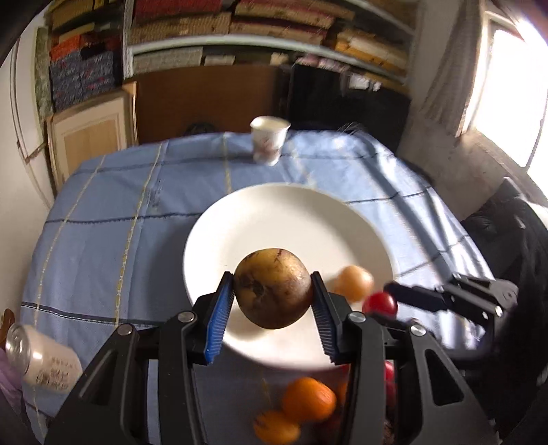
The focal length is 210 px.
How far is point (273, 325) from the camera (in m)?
0.104
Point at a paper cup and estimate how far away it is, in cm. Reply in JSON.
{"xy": [269, 130], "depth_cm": 36.1}
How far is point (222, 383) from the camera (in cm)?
15.7
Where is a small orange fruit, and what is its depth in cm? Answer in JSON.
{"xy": [307, 401], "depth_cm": 12.2}
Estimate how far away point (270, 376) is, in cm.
16.9
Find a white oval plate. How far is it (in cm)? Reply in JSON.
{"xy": [301, 220], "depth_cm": 31.4}
